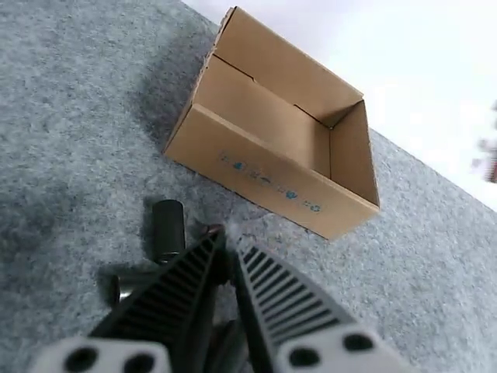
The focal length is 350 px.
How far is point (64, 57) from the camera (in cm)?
23.9
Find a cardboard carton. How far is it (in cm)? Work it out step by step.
Pixel: (272, 126)
Edges: (198, 79), (374, 173)
Span in the image = sqrt((374 - 198)^2 + (173 - 79)^2) = 200 px
True span ≈ 16.9 cm
Distance = focal length * true span / span in the image = 350 * 16.9 / 200 = 29.6 cm
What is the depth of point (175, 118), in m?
0.264
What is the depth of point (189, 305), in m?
0.091
